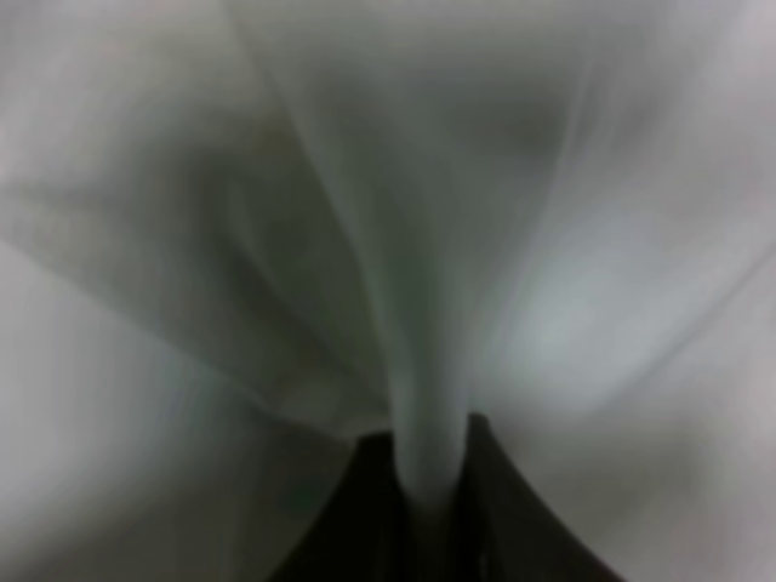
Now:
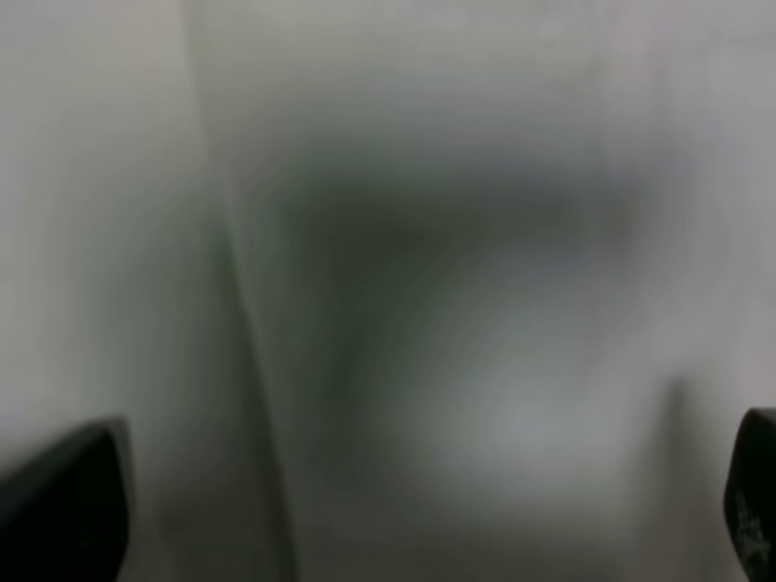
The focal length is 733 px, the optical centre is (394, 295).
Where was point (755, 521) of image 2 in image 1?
on the gripper
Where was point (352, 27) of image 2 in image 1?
out of view
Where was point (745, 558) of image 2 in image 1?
on the gripper
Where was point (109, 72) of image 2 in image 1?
out of view
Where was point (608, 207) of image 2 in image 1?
out of view
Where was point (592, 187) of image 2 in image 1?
out of view
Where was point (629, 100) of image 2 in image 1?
out of view
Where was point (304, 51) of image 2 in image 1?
out of view
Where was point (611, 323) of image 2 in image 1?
out of view
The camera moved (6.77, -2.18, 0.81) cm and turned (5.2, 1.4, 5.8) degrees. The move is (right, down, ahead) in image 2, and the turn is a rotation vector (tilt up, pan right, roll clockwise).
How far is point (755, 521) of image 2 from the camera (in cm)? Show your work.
Match in image 1: it moves with the camera, so can't triangulate
Depth: about 11.5 cm
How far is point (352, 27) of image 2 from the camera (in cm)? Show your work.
Match in image 1: out of view, so can't triangulate
Depth: about 12.9 cm
